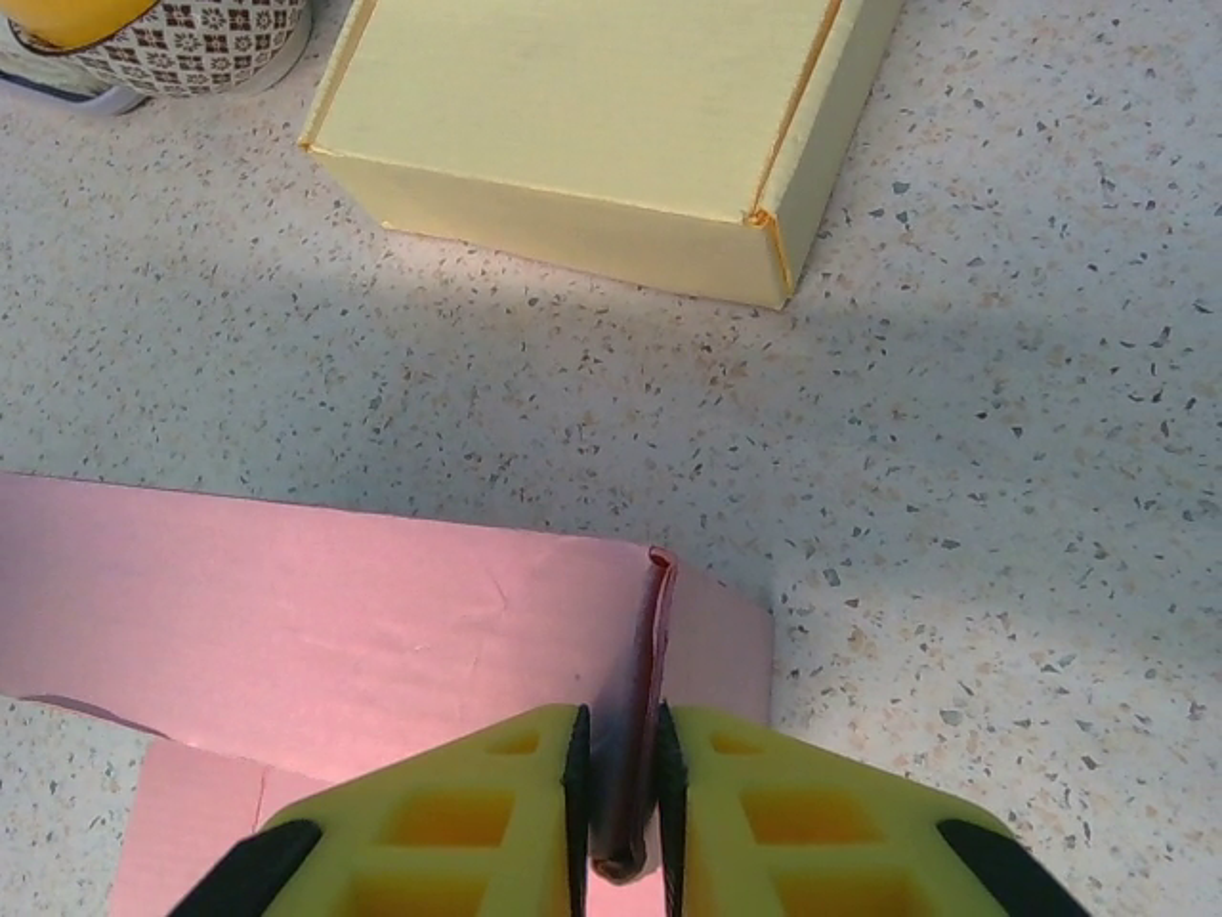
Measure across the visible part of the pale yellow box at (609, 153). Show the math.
Real size ≈ 15.3 cm
Edges: (312, 153), (842, 153)
Size in the image = 842 − 312 = 530 px
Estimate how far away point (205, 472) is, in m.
0.27
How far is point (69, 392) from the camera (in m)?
0.30
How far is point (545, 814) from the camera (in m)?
0.06
